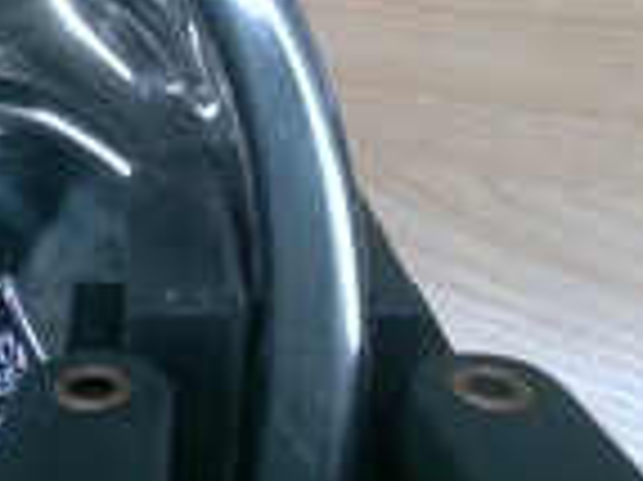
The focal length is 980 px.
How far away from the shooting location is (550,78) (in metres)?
0.216

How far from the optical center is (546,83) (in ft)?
0.707

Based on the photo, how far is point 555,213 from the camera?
202 millimetres

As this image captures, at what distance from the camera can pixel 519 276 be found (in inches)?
7.80

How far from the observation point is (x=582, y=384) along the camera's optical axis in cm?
18.7

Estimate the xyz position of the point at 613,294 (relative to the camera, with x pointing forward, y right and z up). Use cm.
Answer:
(19.2, 5.2, -0.9)

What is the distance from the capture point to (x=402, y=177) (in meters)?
0.213

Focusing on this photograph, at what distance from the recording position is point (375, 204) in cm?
21.2

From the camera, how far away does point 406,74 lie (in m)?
0.225

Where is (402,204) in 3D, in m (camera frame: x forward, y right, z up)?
(0.211, 0.016, 0.008)

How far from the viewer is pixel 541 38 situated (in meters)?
0.221
